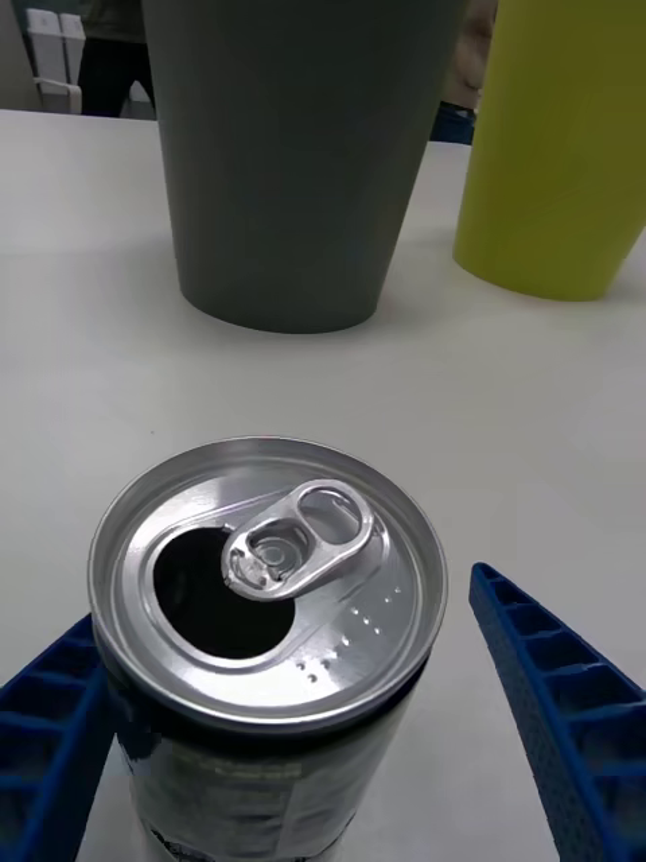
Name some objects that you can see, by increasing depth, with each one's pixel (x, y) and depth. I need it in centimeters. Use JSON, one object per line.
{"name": "silver soda can", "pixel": [268, 612], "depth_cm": 7.5}
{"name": "dark gray cup", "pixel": [294, 134], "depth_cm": 28.0}
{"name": "yellow-green cup", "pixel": [553, 202], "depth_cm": 43.3}

